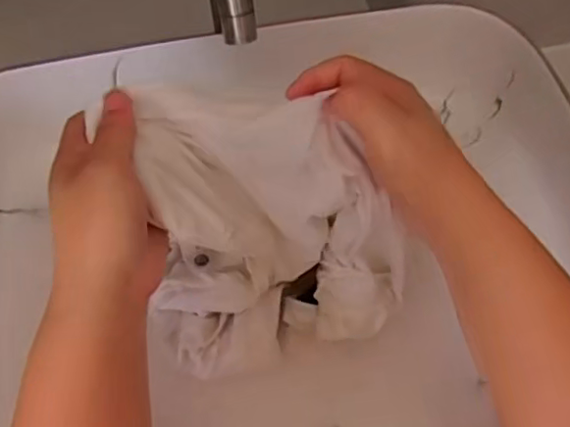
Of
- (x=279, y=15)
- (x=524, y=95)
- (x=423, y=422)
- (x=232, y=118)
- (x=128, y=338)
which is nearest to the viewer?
(x=128, y=338)

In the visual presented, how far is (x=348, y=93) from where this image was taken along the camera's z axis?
1.032ft

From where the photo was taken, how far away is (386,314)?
455 mm

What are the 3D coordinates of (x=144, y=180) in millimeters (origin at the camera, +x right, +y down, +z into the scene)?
(-78, -18, 328)

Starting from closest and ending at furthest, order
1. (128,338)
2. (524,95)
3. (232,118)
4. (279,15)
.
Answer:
1. (128,338)
2. (232,118)
3. (524,95)
4. (279,15)

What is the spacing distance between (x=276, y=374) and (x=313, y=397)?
0.107 feet

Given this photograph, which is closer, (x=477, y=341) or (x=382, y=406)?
(x=477, y=341)

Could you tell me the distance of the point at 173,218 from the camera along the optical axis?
0.340 meters

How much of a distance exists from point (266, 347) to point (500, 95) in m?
0.302

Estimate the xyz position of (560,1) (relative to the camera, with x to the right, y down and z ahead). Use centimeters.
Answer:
(29.3, -22.6, 64.1)

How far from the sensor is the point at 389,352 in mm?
455

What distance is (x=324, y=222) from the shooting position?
432mm

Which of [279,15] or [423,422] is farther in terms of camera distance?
[279,15]

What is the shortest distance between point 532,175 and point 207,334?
303 mm

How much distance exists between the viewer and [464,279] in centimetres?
32.6

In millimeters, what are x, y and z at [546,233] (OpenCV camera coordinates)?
(218, 17, 501)

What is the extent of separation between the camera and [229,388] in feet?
1.486

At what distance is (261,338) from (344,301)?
7.4 cm

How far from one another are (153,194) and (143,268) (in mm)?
42

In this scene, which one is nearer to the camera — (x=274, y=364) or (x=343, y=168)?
(x=343, y=168)

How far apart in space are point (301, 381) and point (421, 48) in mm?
328

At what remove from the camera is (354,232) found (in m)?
0.400

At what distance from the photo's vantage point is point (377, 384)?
1.477 feet
